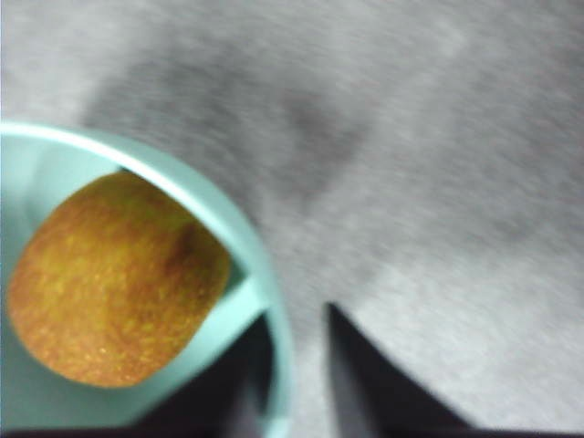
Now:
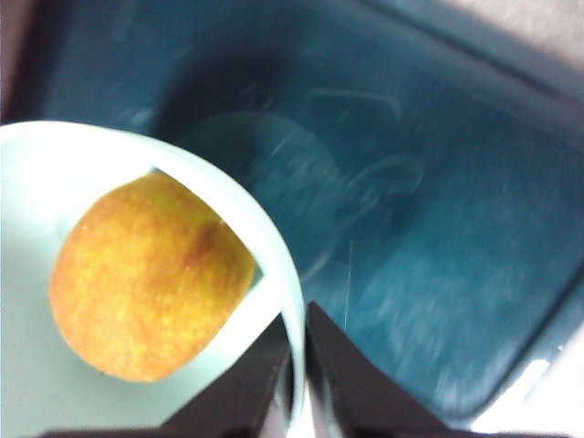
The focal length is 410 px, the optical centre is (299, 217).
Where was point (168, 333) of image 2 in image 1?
moved
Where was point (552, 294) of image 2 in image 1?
out of view
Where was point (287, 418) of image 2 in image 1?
moved
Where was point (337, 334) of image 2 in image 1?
on the gripper
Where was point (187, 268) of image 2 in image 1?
moved
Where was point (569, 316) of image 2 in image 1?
out of view
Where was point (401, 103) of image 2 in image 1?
out of view
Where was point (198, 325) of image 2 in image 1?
moved
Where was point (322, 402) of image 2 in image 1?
on the gripper
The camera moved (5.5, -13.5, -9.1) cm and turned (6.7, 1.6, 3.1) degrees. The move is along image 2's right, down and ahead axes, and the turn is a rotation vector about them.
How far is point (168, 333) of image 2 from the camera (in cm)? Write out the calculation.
Same point in image 1: it moved, so can't triangulate
Depth by eye: about 11.9 cm
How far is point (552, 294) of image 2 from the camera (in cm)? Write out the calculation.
Same point in image 1: out of view, so can't triangulate
Depth by eye: about 17.7 cm
